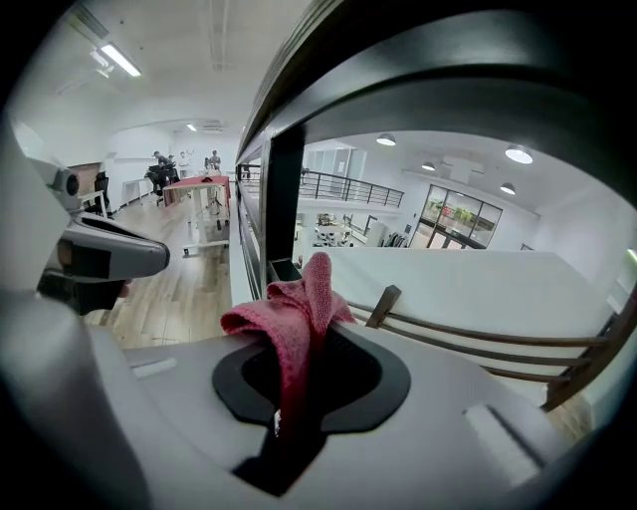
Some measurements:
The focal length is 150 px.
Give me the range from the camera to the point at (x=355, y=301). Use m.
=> 1.890 m
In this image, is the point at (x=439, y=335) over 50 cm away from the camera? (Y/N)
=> Y
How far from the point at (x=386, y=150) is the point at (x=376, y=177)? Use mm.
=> 986 mm
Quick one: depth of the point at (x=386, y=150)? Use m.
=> 4.238 m
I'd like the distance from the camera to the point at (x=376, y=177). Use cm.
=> 478.4 cm
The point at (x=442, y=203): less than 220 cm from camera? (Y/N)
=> N
